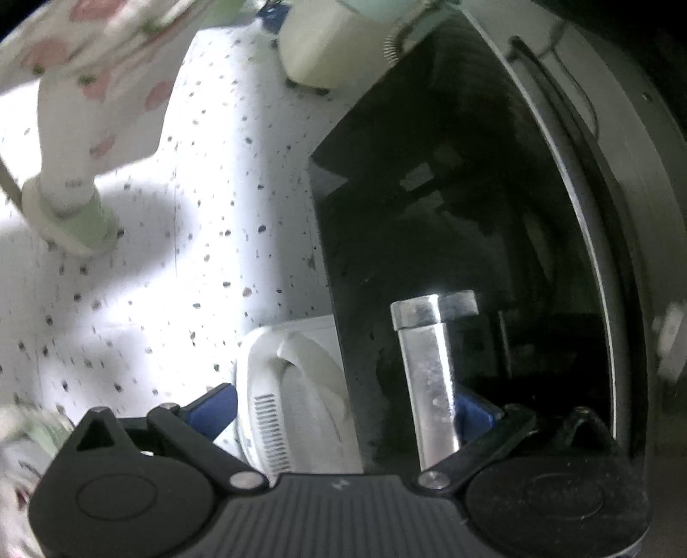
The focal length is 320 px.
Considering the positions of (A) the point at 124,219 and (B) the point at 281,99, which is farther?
(B) the point at 281,99

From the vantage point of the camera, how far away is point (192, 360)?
1.718 feet

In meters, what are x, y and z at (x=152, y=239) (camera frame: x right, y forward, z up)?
(-0.327, 0.522, 0.139)

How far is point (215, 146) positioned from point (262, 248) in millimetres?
265

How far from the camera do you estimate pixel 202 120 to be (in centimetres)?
61.0

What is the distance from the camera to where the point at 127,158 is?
0.328 meters

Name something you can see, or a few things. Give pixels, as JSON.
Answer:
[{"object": "handle", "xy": [434, 386]}]

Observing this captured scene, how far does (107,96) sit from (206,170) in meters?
0.419

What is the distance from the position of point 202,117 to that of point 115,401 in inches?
24.58

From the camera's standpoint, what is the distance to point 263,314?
1.983 ft

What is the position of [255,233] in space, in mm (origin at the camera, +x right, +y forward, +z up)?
(-153, 626, 164)

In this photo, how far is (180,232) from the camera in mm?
551

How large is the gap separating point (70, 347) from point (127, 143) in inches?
13.66

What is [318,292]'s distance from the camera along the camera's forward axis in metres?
0.672

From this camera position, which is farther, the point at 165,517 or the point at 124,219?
the point at 124,219

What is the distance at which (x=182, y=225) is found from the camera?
0.555m

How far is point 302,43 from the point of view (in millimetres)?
615
